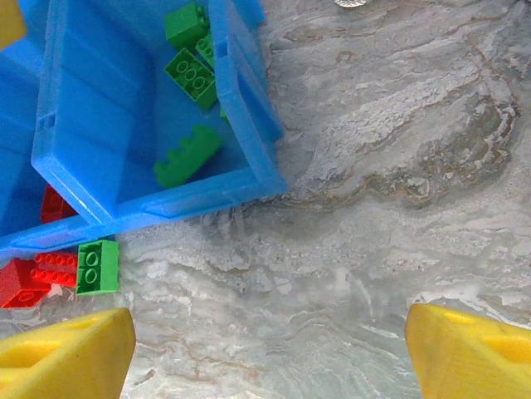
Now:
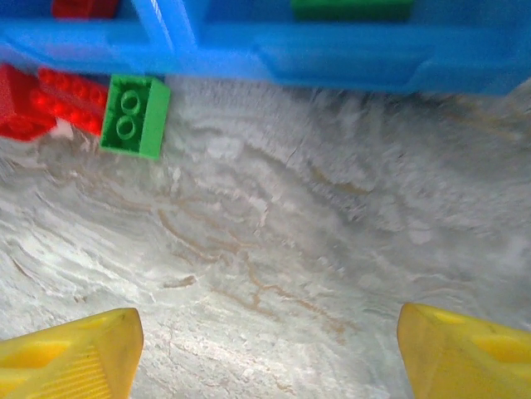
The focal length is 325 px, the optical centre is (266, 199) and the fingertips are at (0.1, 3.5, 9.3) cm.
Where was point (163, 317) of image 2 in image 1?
out of view
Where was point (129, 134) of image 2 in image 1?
[94, 279]
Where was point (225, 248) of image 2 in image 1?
[170, 339]
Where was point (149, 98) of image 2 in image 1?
[102, 253]
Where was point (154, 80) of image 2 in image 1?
[104, 241]
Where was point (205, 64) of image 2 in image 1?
[127, 223]
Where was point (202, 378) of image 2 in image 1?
out of view
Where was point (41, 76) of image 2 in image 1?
[36, 259]
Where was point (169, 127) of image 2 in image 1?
[122, 267]
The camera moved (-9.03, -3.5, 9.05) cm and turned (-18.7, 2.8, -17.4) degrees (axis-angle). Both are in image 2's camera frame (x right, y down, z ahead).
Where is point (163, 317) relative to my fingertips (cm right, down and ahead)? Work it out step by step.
Match in image 1: out of view, so can't triangulate
Estimated depth ≈ 21.4 cm
Right of the camera = (x − centre x) × depth ÷ focal length = (163 − 266) × 21.4 ÷ 325 = -6.8 cm
Down from the camera = (y − centre y) × depth ÷ focal length = (317 − 199) × 21.4 ÷ 325 = 7.8 cm
From the fingertips = (right, down, depth) − fingertips = (-6.8, 7.8, 21.4) − (0.1, 3.5, 9.3) = (-6.9, 4.3, 12.1) cm
Would the fingertips close on that exact spot? no
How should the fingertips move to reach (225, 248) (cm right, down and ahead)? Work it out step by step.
Match in image 1: (170, 339)
Lens distortion: small
Without the rotation = (170, 339) rotated by (18.7, -2.8, 17.4) degrees = (139, 193)
Disparity in x = 139 − 225 = -86 px
Pixels from centre = 139 − 266 = -127 px
Depth = (focal length × move right − pixels from centre × move ahead) ÷ disparity = (325 × (-9.03) − (-127) × 9.05) ÷ (-86) = (-2934.75 − (-1149.35)) ÷ (-86) = -1785.4 ÷ (-86) = 20.8 cm
Right of the camera = (x − centre x) × depth ÷ focal length = (225 − 266) × 20.8 ÷ 325 = -2.6 cm
Down from the camera = (y − centre y) × depth ÷ focal length = (248 − 199) × 20.8 ÷ 325 = 3.1 cm
From the fingertips = (right, down, depth) − fingertips = (-2.6, 3.1, 20.8) − (0.1, 3.5, 9.3) = (-2.7, -0.4, 11.5) cm
Would the fingertips close on that exact spot? no
